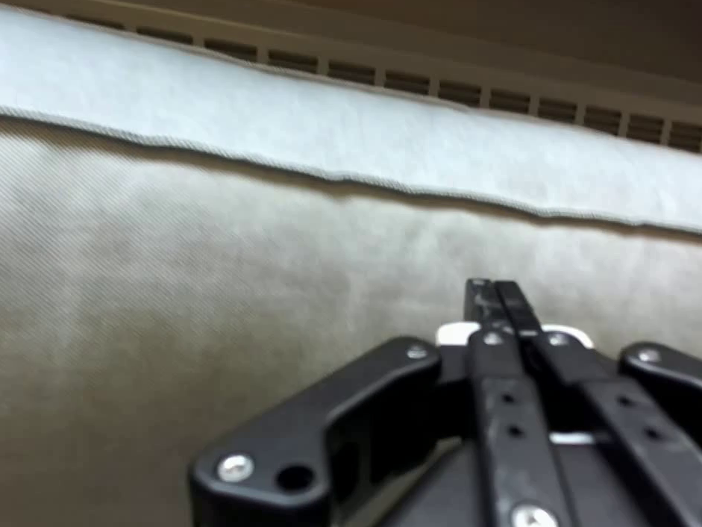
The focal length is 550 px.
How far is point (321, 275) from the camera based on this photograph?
256 mm

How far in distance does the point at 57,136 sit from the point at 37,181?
20mm

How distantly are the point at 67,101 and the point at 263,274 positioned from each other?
0.109m

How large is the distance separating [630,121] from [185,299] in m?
0.509

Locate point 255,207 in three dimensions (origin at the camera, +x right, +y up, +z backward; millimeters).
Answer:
(-43, 25, -252)

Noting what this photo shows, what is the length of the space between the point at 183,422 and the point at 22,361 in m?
0.069

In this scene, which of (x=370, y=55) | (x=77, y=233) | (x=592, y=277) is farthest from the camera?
(x=370, y=55)

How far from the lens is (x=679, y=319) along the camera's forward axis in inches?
11.85

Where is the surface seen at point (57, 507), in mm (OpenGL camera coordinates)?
(-132, -110, -255)

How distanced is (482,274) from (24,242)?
0.203 m

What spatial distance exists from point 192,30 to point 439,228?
0.438 metres

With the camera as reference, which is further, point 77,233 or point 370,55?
point 370,55

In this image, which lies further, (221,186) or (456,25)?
(456,25)

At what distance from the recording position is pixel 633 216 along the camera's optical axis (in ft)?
1.008

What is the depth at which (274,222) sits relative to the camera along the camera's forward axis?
253 mm

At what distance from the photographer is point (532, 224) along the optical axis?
287 mm

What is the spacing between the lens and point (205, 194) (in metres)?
0.247

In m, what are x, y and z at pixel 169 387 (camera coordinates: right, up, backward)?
(-0.079, -0.055, -0.246)

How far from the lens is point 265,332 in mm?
250

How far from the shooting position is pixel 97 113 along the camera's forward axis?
0.242 meters

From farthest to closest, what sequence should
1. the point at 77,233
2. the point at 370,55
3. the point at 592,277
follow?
the point at 370,55 → the point at 592,277 → the point at 77,233

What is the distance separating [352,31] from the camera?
62.4 centimetres

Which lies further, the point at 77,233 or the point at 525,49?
the point at 525,49
